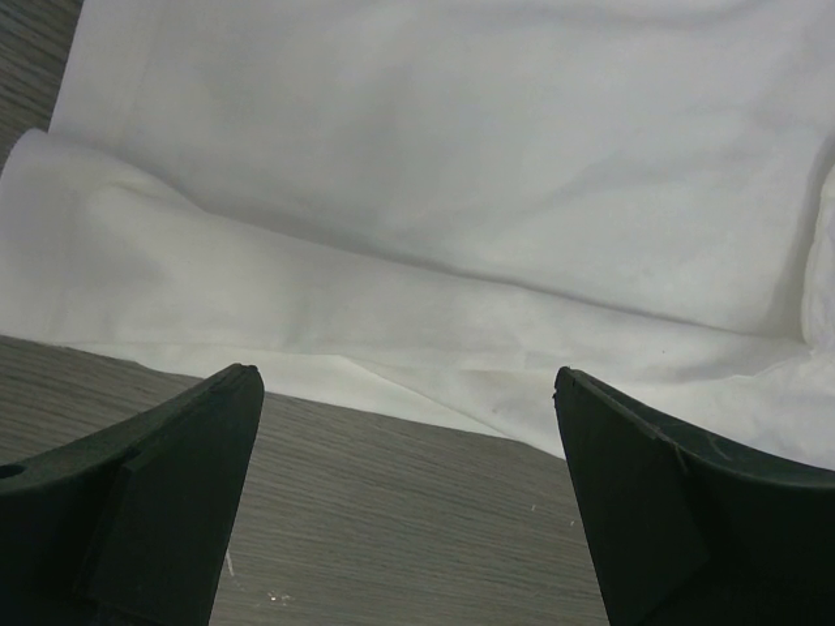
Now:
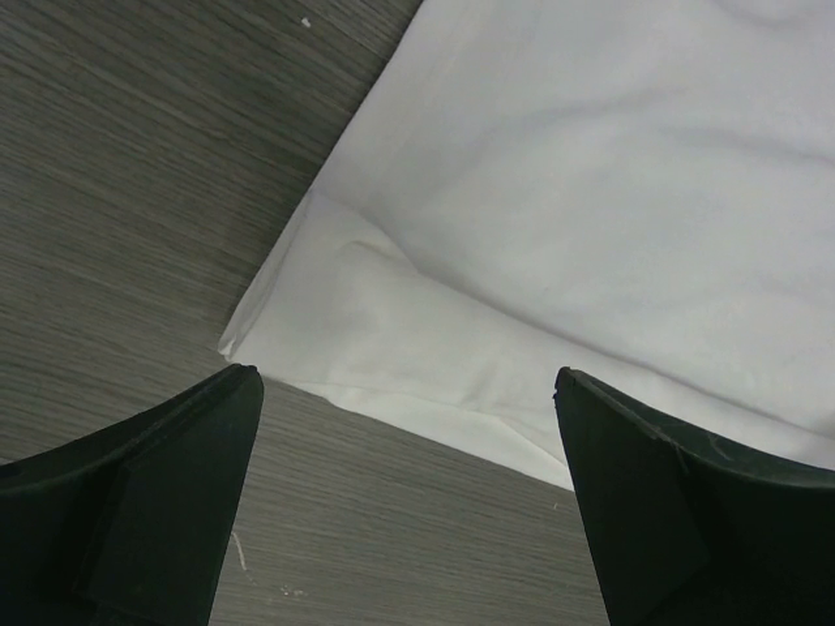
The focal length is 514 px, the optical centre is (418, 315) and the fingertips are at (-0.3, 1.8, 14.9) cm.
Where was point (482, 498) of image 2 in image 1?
[461, 501]
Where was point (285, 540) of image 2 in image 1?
[271, 545]
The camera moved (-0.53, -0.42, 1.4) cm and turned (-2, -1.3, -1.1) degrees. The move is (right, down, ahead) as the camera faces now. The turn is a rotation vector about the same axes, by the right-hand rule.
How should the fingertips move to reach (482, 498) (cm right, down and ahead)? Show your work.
Same point in image 1: (461, 501)
Lens distortion: small
With the camera's turn undone = (461, 501) rotated by (2, 1.3, 1.1) degrees = (469, 482)
Parallax in y = 482 - 498 = -16 px
Pixels from centre = 482 - 315 = 167 px
Depth = (focal length * move down - pixels from centre * move ahead) / parallax = (514 * (-0.42) - 167 * 1.4) / (-16) = (-215.88 - 233.8) / (-16) = -449.68 / (-16) = 28.1 cm
Right of the camera = (x - centre x) * depth / focal length = (482 - 418) * 28.1 / 514 = 3.5 cm
Down from the camera = (y - centre y) * depth / focal length = (498 - 315) * 28.1 / 514 = 10.0 cm
From the fingertips = (right, down, depth) - fingertips = (3.5, 10.0, 28.1) - (-0.3, 1.8, 14.9) = (3.8, 8.2, 13.2) cm
Would closing now pinch that exact spot? no
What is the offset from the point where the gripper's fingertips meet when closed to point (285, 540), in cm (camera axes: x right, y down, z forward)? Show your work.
Same point in image 1: (271, 545)
Lens distortion: small
With the camera's turn undone = (271, 545) rotated by (2, 1.3, 1.1) degrees = (281, 520)
Parallax in y = 520 - 540 = -20 px
Pixels from centre = 520 - 315 = 205 px
Depth = (focal length * move down - pixels from centre * move ahead) / parallax = (514 * (-0.42) - 205 * 1.4) / (-20) = (-215.88 - 287) / (-20) = -502.88 / (-20) = 25.1 cm
Right of the camera ~ -6.6 cm
Down from the camera ~ 11.1 cm
From the fingertips = (right, down, depth) - fingertips = (-6.6, 11.1, 25.1) - (-0.3, 1.8, 14.9) = (-6.3, 9.3, 10.2) cm
Would closing now pinch that exact spot? no
